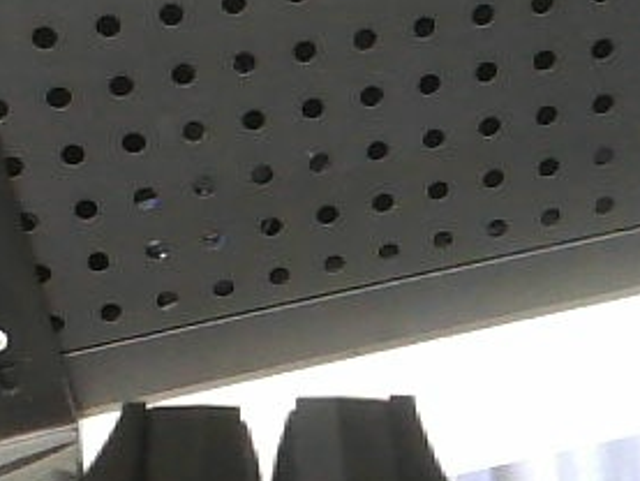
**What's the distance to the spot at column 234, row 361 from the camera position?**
0.331 meters

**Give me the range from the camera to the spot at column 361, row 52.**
0.297 meters

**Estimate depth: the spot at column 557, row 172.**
0.325 meters

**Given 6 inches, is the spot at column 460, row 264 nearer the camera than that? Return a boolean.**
false

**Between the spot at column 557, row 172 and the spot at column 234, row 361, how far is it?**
0.107 meters

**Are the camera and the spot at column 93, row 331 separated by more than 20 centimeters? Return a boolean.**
true

